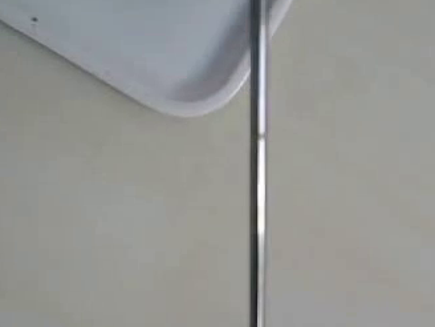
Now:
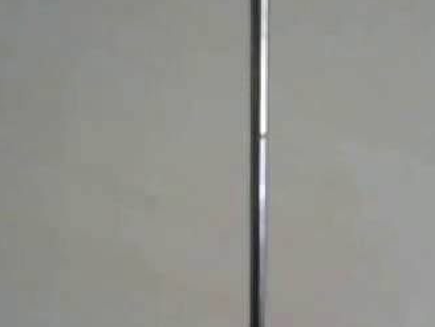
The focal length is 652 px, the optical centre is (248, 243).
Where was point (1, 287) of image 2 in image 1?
[268, 267]
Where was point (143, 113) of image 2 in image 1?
[430, 132]
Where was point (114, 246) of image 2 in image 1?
[373, 253]
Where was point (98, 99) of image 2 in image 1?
[391, 111]
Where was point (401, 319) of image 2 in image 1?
out of view
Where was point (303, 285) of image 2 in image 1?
out of view
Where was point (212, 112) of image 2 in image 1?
out of view
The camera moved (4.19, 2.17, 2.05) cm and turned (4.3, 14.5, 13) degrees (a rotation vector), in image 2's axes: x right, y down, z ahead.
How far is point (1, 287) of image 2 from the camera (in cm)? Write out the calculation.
Same point in image 1: (268, 267)
Lens distortion: small
Corrected for the turn = (268, 267) rotated by (-4.3, -14.5, -13) degrees = (112, 331)
Shift in x = 112 − 1 = 111 px
Pixels from centre = 112 − 248 = -136 px
Depth = (focal length × move right − pixels from centre × move ahead) / shift = (652 × 4.19 − (-136) × 2.05) / 111 = (2731.88 − (-278.8)) / 111 = 3010.68 / 111 = 27.1 cm
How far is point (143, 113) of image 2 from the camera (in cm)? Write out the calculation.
Same point in image 1: (430, 132)
Lens distortion: small
Corrected for the turn = (430, 132) rotated by (-4.3, -14.5, -13) degrees = (238, 166)
Shift in x = 238 − 143 = 95 px
Pixels from centre = 238 − 248 = -10 px
Depth = (focal length × move right − pixels from centre × move ahead) / shift = (652 × 4.19 − (-10) × 2.05) / 95 = (2731.88 − (-20.5)) / 95 = 2752.38 / 95 = 29.0 cm
